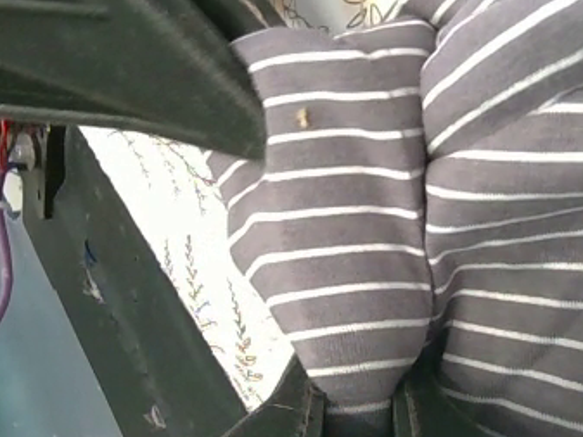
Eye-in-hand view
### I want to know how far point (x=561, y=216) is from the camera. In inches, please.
Looks like 4.1 inches.

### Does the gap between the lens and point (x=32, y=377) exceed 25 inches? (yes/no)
No

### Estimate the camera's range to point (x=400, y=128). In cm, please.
That's 11.5 centimeters.

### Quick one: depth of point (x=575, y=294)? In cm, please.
About 10.6 centimeters from the camera.

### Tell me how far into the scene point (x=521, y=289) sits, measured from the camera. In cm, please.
Depth: 11.1 centimeters.

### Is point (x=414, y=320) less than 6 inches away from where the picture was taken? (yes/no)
Yes

